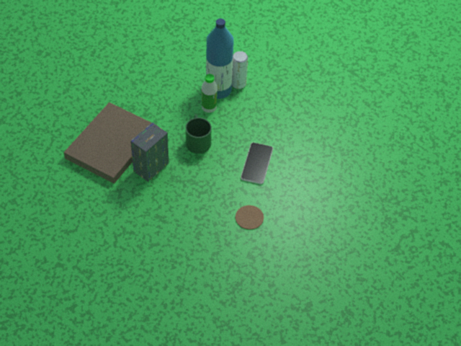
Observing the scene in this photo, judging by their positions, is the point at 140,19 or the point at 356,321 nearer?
the point at 356,321

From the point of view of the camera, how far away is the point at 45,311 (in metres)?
2.44

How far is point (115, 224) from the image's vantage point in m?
2.62

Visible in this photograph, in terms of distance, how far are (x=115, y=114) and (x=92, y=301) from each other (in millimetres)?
672

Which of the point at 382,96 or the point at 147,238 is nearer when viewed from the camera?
the point at 147,238

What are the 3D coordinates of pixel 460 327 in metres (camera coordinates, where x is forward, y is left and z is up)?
(2.446, -0.648, -0.435)

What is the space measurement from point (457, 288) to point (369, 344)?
0.33 m

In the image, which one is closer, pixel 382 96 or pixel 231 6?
pixel 382 96

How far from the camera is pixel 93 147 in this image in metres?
2.75

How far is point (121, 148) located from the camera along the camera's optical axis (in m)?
2.75

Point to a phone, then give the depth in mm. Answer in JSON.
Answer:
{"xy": [256, 163], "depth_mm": 2764}

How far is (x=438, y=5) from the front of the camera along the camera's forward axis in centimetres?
325.0

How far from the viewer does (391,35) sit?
314.5cm

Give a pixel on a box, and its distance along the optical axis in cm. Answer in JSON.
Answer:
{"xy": [150, 151], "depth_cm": 261.6}

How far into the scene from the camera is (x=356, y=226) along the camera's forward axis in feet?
8.66

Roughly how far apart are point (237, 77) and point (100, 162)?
1.820 feet

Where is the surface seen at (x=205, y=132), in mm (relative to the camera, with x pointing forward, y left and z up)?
(2818, 81, 132)

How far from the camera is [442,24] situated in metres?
3.19

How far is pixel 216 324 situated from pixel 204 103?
0.79 m
